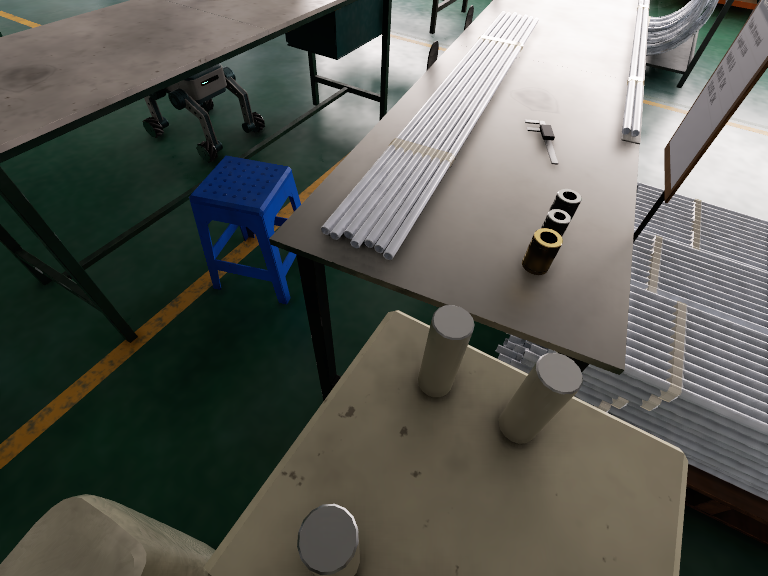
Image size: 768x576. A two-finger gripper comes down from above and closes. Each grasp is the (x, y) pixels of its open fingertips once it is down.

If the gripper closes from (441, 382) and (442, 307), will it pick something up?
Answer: Yes

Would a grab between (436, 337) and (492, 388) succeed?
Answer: No

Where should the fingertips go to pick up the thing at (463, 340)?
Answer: [[414, 333], [479, 354]]

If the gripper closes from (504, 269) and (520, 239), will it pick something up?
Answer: No

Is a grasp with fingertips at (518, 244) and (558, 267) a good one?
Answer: Yes

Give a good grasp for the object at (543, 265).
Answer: [[523, 243], [561, 258]]

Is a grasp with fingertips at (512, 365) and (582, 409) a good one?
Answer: Yes

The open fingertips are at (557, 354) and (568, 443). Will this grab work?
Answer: Yes

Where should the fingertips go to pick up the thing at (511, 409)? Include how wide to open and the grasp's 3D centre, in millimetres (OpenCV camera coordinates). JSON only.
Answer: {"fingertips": [[513, 368], [576, 418]], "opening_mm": 54, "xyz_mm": [119, 77, 296]}

